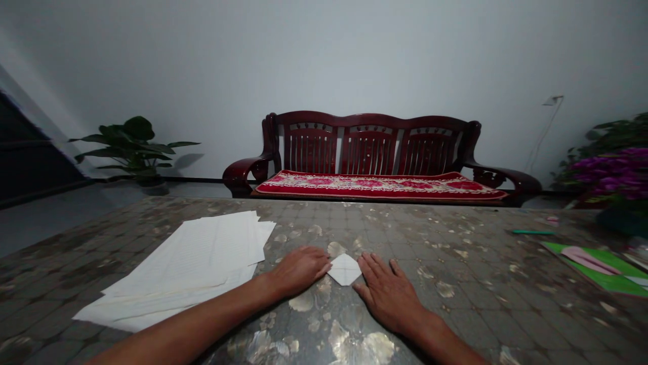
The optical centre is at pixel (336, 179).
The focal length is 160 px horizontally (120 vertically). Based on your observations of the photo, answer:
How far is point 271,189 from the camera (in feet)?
3.281

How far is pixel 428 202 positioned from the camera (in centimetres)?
91.7

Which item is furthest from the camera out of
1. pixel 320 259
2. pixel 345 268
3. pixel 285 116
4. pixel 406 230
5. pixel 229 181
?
pixel 285 116

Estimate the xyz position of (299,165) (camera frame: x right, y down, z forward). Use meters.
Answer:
(-0.336, -0.172, 1.436)

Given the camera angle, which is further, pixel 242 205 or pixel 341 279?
pixel 242 205

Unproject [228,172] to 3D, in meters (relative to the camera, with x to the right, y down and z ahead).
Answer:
(-0.619, -0.060, 0.917)

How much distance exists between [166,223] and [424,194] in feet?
3.935

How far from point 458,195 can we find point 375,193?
542 mm

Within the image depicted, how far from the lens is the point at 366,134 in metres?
1.322

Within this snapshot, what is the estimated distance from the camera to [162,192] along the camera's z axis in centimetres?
163.6

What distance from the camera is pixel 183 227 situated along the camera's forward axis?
484mm

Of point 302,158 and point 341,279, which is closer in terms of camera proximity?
point 341,279

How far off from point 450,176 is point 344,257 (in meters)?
1.459

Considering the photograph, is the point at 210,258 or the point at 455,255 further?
the point at 455,255

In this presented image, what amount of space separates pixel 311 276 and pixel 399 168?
134.6cm

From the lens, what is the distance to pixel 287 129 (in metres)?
1.331

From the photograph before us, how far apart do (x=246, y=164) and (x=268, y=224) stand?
2.215ft

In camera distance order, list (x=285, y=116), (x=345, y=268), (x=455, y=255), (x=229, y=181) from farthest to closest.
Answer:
(x=285, y=116), (x=229, y=181), (x=455, y=255), (x=345, y=268)

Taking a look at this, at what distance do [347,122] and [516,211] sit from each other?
1.188 meters

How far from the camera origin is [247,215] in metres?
0.549

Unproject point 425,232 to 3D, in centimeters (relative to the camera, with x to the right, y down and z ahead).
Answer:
(27.8, 21.8, 49.9)

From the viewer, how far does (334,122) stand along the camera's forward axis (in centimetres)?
125.9

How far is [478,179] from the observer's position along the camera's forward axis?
4.185 ft
